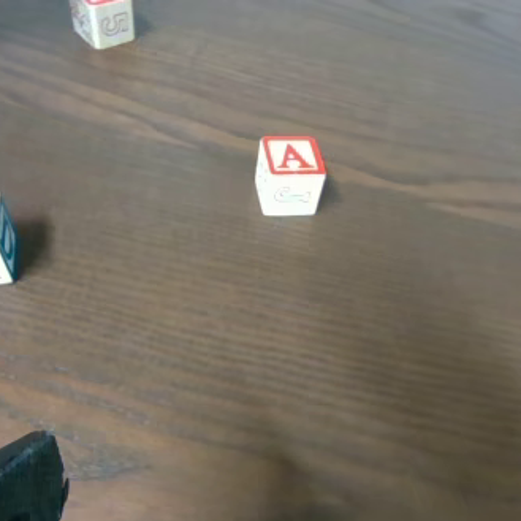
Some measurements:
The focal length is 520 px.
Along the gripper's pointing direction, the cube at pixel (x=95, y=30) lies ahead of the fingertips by 29.4cm.
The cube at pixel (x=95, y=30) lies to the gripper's left.
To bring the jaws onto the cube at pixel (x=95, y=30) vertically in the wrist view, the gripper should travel 8.2cm up.
